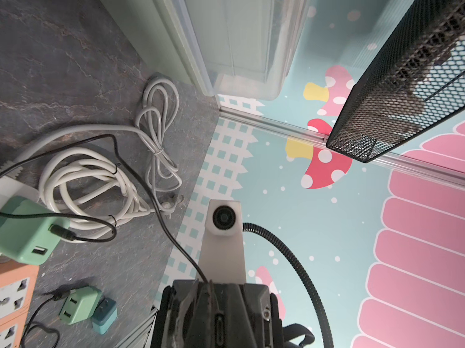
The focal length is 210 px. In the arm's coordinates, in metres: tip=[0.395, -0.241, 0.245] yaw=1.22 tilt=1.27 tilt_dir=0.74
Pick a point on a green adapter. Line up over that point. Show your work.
Green adapter: at (82, 300)
Going straight down, the gripper lands: left of the picture
Offset right in the picture ≈ -0.032 m (measured in the arm's xy plane; from this camera angle, the point appears right of the landing spot)
Offset up in the picture ≈ -0.248 m
Picture right, in the arm's axes = (cos(yaw), sin(yaw)) = (cos(1.22), sin(1.22)) = (0.344, 0.939)
Picture up, in the arm's axes = (-sin(yaw), cos(yaw)) = (-0.939, 0.344)
Move = offset right · picture right + offset up · picture up = -0.032 · (0.344, 0.939) + (-0.248) · (-0.939, 0.344) = (0.222, -0.115) m
Target = tip + move = (0.395, -0.241) + (0.222, -0.115) = (0.617, -0.356) m
Distance to move = √(0.222² + (-0.115)²) = 0.250 m
Lined up before the move (within 0.02 m)? 0.250 ≥ 0.02, so no
